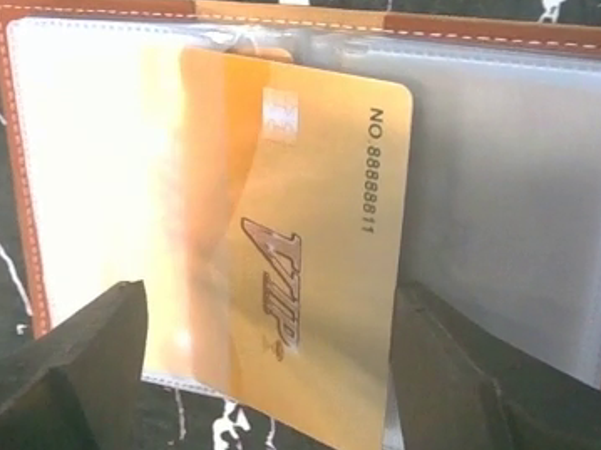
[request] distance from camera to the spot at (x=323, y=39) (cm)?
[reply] 14.0cm.
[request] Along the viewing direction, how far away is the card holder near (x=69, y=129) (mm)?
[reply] 171mm.
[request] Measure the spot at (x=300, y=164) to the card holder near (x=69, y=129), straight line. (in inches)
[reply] 2.4in.
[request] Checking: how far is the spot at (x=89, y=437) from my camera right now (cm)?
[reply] 10.3cm.
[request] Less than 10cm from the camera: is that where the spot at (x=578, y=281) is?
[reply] No.
